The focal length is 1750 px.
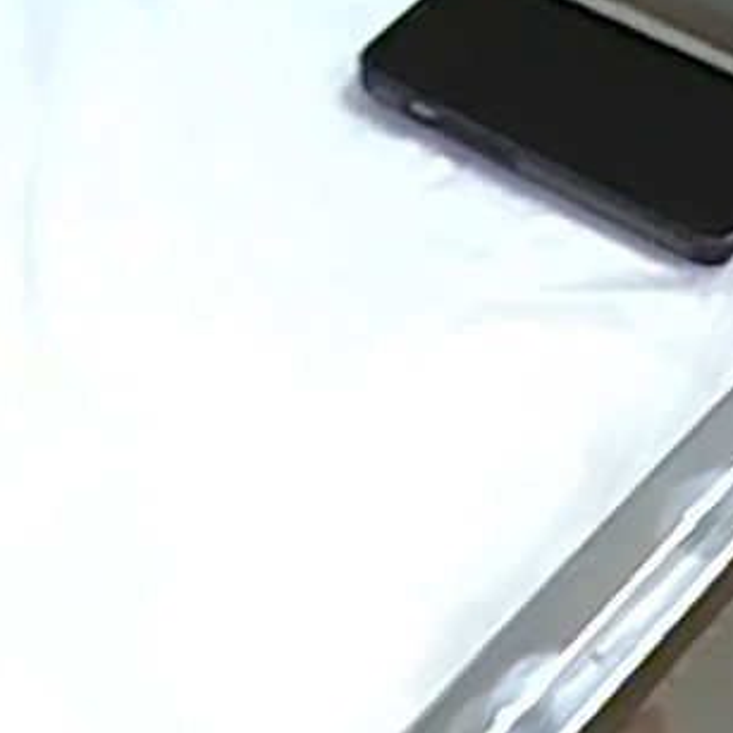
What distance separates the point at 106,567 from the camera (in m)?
0.511

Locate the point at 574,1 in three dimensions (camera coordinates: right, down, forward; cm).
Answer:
(7.3, -12.7, 63.5)

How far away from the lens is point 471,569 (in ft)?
1.559

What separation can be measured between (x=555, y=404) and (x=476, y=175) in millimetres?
104

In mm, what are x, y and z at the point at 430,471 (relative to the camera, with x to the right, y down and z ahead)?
(19, 31, 510)

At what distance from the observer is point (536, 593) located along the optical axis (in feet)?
1.490

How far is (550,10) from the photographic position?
2.110 ft

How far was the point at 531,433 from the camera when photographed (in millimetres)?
513

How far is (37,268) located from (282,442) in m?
0.108

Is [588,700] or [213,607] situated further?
[213,607]

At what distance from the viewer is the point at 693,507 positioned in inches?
18.06

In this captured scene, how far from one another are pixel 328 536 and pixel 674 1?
0.267 m

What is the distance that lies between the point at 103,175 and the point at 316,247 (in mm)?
77

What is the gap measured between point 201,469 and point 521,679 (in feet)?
0.467

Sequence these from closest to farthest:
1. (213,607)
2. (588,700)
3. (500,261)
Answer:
(588,700) < (213,607) < (500,261)

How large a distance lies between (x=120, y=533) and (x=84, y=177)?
134mm

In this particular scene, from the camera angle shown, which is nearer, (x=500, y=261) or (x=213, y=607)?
(x=213, y=607)

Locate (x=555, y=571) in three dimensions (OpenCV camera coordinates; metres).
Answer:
(0.050, 0.054, 0.460)

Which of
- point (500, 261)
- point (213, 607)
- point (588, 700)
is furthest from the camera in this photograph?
point (500, 261)

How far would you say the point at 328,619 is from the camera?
47.8 centimetres

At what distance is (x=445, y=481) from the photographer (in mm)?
507

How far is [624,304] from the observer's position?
546 millimetres
